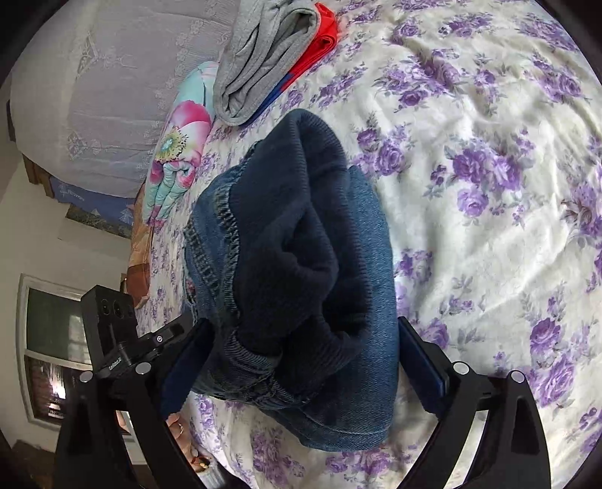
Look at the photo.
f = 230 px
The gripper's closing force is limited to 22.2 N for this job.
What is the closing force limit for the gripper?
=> The closing force limit is 22.2 N.
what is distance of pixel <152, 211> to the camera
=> 62.4 cm
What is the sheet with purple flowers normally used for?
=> Covering a bed
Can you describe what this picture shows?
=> A gripper is reaching toward a bundle of folded dark blue denim on a white sheet with purple flowers, with other folded fabrics and a window in the background.
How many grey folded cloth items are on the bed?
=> One
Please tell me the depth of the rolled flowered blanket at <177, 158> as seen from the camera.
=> 40.9 cm
